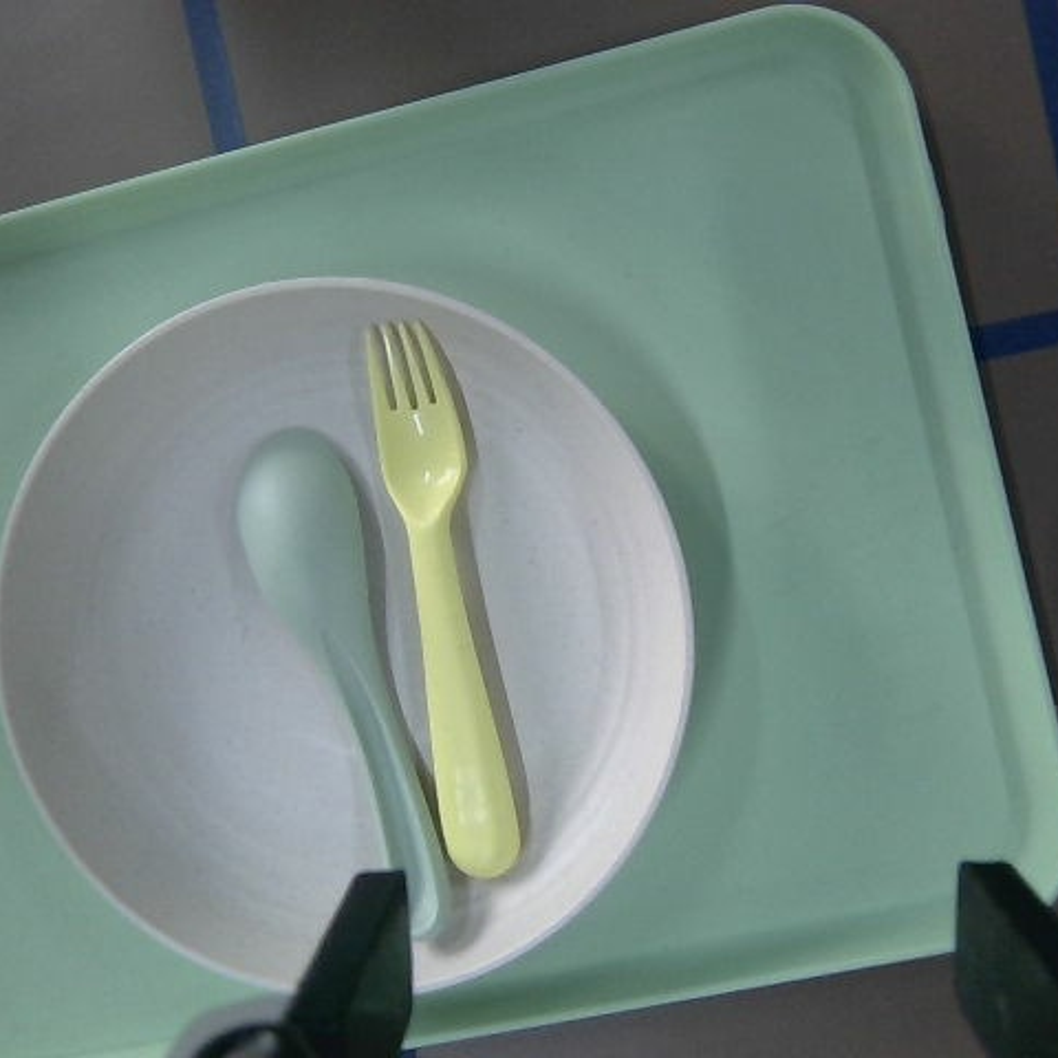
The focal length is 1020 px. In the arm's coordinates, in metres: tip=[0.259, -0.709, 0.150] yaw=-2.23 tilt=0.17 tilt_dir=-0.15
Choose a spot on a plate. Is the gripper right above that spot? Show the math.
Plate: pixel (192, 765)
Where the gripper would land: (688, 750)
Gap right in the picture ≈ -0.147 m
Gap up in the picture ≈ -0.004 m
Picture right, in the arm's axes = (cos(yaw), sin(yaw)) = (cos(-2.23), sin(-2.23)) = (-0.612, -0.790)
Picture up, in the arm's axes = (-sin(yaw), cos(yaw)) = (0.790, -0.612)
Move = gap right × picture right + gap up × picture up = -0.147 × (-0.612, -0.790) + (-0.004) × (0.790, -0.612) = (0.087, 0.119) m
New position = tip + move = (0.259, -0.709) + (0.087, 0.119) = (0.346, -0.590) m
Distance to move = √(0.087² + 0.119²) = 0.147 m
Lined up (within 0.02 m)? 0.147 ≥ 0.02, so no
